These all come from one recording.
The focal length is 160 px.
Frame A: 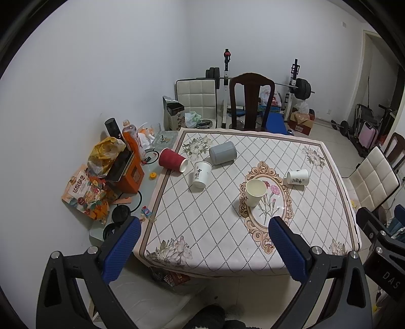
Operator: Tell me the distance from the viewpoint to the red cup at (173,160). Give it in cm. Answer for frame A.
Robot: 64.0 centimeters.
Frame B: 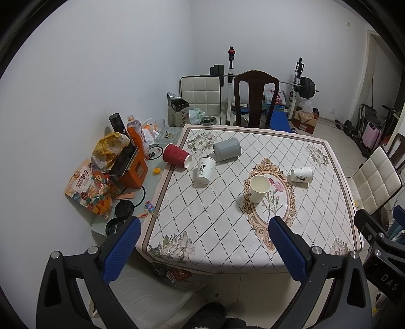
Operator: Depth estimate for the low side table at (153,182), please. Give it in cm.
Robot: 64.6 centimeters.
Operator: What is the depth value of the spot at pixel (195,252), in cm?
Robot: 44.4 centimeters.
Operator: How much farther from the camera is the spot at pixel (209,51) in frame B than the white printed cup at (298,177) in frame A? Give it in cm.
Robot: 120.8 centimeters.
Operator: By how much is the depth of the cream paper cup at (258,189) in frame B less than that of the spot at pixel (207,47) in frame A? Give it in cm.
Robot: 121.5 centimeters.
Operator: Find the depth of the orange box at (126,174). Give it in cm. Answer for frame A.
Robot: 54.3 centimeters.
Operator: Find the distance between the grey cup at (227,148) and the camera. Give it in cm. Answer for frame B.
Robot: 64.3 centimeters.
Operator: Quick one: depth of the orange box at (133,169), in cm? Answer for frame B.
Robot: 56.1 centimeters.
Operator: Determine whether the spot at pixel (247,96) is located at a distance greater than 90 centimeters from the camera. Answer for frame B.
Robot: Yep.
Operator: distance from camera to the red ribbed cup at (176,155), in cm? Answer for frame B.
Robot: 64.2 centimeters.
